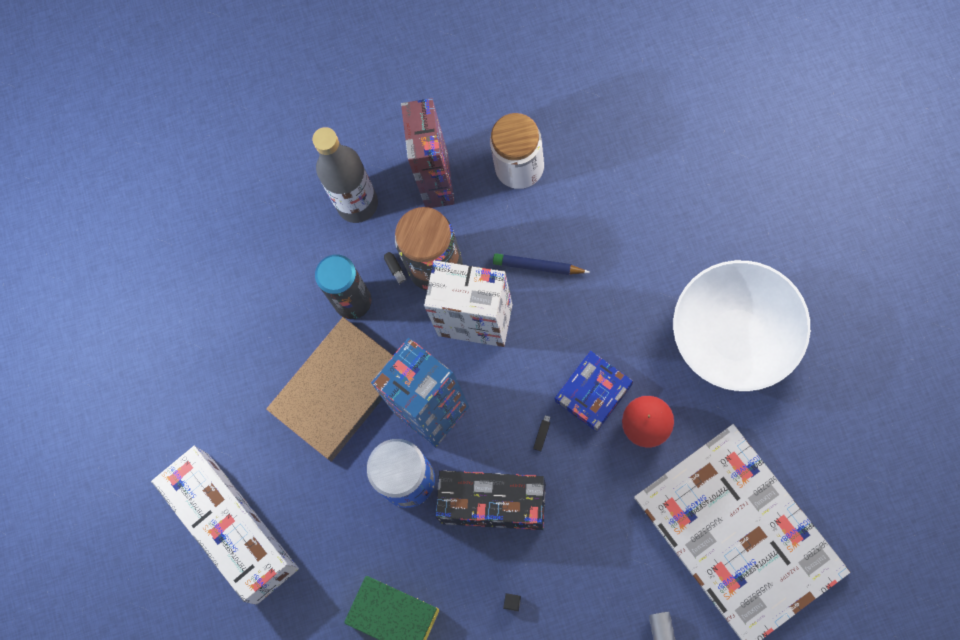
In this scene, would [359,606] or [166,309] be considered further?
[166,309]

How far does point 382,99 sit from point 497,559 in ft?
2.215

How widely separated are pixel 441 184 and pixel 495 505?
435 millimetres

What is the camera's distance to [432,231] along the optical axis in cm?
169.2

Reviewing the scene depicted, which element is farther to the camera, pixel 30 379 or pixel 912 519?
pixel 30 379

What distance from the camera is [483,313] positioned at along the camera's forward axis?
64.89 inches

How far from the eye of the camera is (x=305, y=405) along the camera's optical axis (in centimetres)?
176.7

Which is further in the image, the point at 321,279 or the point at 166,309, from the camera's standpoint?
the point at 166,309

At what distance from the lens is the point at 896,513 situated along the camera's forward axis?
1691 millimetres

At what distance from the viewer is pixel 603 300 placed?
179.8 centimetres

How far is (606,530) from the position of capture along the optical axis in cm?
171.7

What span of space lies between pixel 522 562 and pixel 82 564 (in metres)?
0.587

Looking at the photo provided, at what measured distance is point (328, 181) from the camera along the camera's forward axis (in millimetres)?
1718

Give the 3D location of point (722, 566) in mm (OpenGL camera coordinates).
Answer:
(308, -313, -1678)

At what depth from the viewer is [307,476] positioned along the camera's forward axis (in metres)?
1.769

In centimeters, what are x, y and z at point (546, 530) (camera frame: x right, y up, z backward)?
(8.7, -27.4, -172.3)

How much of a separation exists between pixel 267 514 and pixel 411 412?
317mm
